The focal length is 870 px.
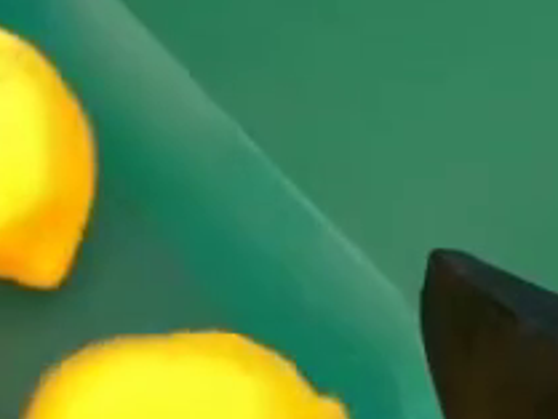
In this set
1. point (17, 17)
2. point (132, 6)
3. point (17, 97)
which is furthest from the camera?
point (132, 6)

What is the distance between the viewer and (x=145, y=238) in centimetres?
23.7

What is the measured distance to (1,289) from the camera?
0.733 ft

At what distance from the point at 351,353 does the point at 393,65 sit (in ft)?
0.306

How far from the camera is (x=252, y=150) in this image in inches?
10.07

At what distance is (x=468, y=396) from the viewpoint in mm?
102

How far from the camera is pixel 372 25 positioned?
283mm

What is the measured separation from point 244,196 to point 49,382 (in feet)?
0.291

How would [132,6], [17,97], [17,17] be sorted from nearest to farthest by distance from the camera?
[17,97]
[17,17]
[132,6]

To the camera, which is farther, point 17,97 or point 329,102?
point 329,102

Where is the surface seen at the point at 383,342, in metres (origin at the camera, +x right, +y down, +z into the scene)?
(0.026, 0.035, 0.242)

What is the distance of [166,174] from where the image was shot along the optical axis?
0.248 meters

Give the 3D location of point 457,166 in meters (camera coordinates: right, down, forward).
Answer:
(0.051, -0.013, 0.269)

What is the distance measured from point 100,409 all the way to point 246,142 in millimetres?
105

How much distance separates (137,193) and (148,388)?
7.8 cm

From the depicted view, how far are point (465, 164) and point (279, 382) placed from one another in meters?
0.114

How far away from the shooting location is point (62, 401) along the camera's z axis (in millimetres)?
176

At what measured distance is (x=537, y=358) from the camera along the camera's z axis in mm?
88

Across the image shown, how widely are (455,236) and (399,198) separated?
0.72 inches

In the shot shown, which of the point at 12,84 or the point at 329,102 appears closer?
the point at 12,84

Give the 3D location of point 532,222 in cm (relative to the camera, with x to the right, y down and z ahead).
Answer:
(7.1, 0.3, 26.7)

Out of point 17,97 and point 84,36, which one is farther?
point 84,36

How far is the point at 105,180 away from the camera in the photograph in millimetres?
242
